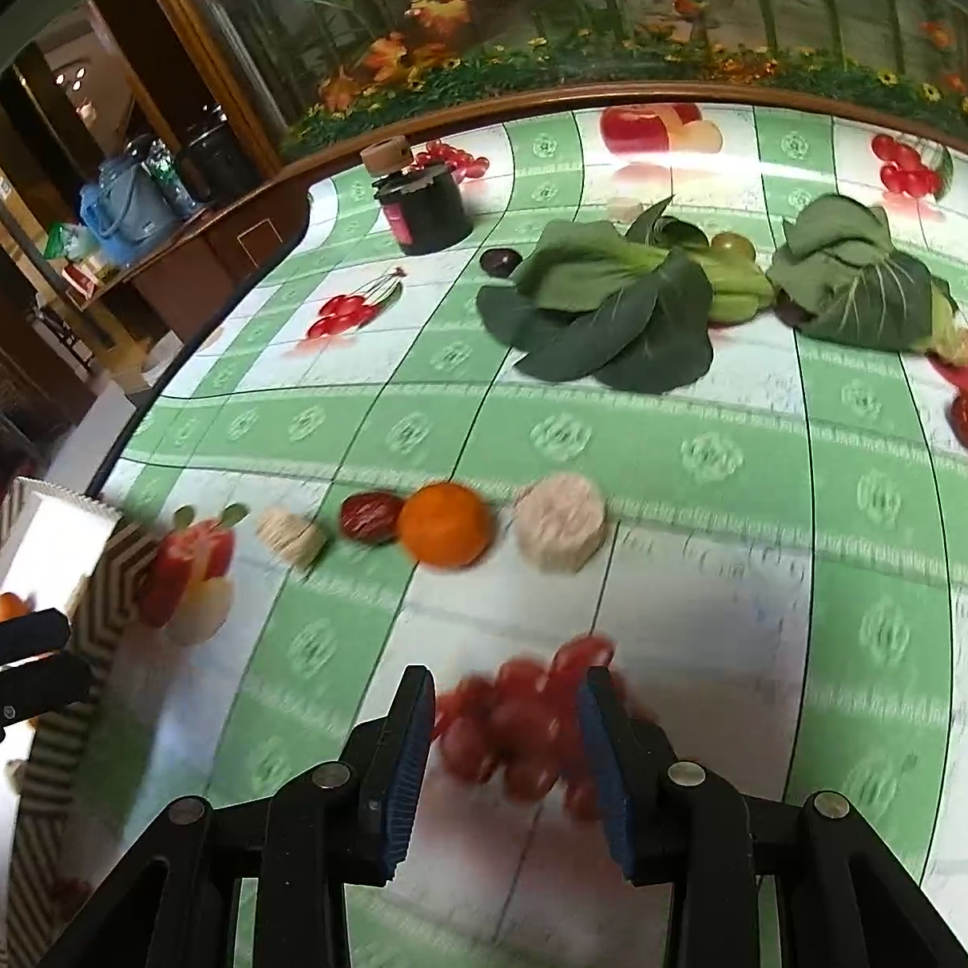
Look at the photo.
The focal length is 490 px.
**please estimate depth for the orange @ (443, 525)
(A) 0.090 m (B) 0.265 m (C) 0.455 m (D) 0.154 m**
(D)

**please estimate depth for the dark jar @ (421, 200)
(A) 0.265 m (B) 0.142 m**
(A)

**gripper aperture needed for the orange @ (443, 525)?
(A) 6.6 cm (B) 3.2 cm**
(B)

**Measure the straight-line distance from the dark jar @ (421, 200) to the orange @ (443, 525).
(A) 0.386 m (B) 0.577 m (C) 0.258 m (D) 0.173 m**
(C)

